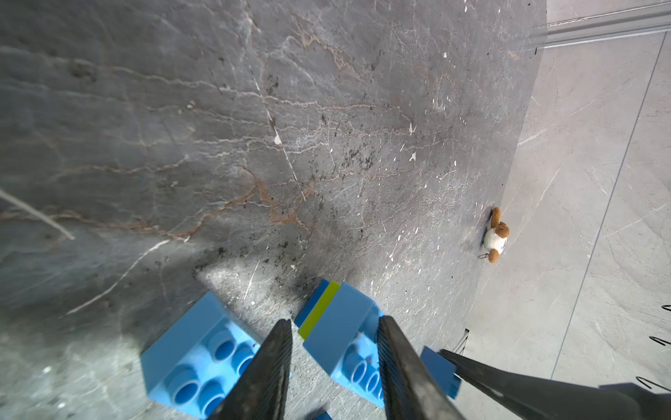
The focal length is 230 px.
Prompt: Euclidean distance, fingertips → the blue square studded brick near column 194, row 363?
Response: 53 mm

